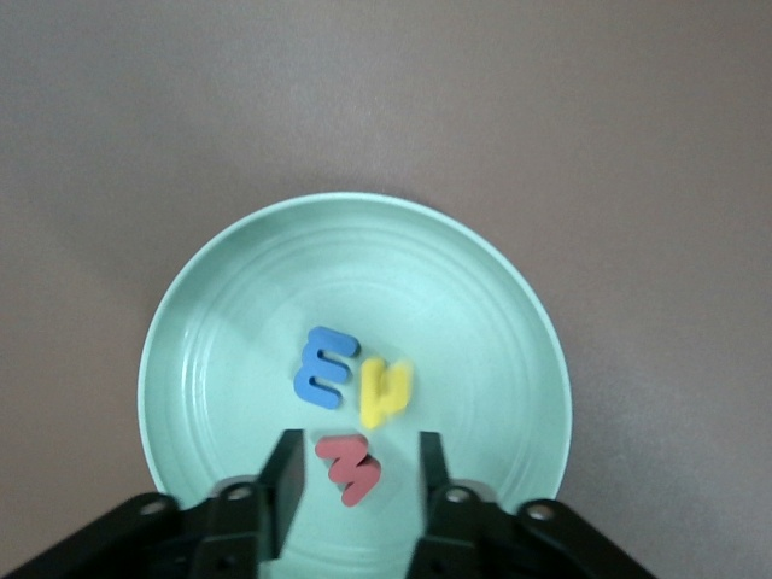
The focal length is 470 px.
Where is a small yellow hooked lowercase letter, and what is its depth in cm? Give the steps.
Location: (384, 392)
Endpoints: (361, 393), (410, 393)
Span in pixels = 410 - 361 = 49 px
Actual span: about 2.4 cm
Depth = focal length * actual span / span in pixels = 470 * 2.4 / 49 = 23.0 cm
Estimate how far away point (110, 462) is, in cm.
25.4
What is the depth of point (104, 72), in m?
0.23
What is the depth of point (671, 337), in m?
0.22
